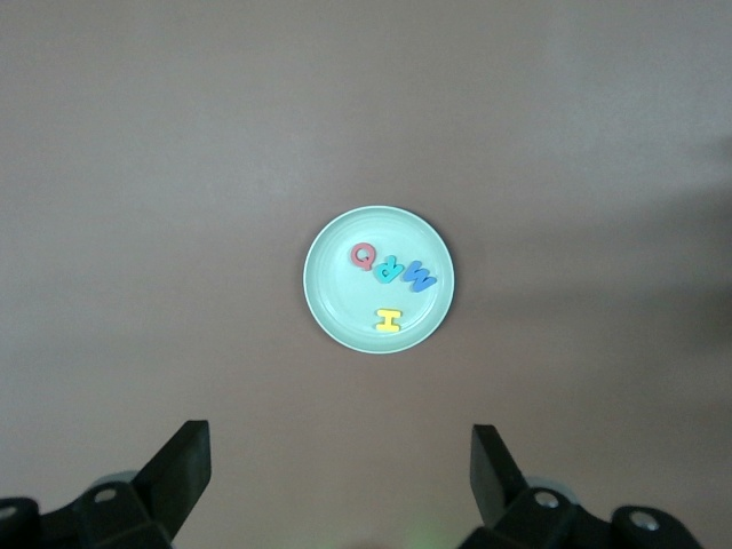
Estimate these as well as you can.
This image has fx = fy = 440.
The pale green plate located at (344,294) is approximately 19.9 cm in width.
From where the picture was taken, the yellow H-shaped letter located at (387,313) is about 61.2 cm away.
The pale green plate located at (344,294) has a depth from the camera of 61.6 cm.
